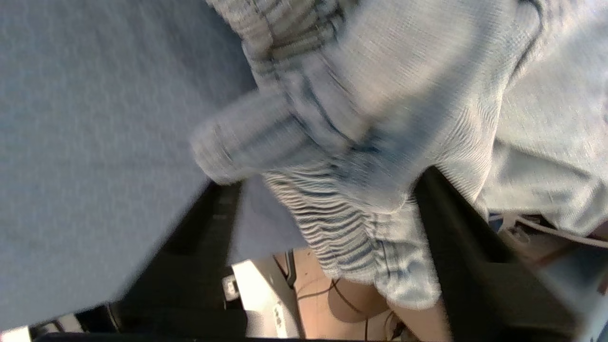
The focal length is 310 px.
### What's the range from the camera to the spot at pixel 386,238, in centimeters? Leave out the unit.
15.4

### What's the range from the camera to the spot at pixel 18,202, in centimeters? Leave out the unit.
12.9

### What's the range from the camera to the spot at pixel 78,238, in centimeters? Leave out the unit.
14.6

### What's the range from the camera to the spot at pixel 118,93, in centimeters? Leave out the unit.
13.2

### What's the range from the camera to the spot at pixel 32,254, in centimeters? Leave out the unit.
14.0

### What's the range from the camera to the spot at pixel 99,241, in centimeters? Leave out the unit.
15.0

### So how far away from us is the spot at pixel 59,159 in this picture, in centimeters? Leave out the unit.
13.2

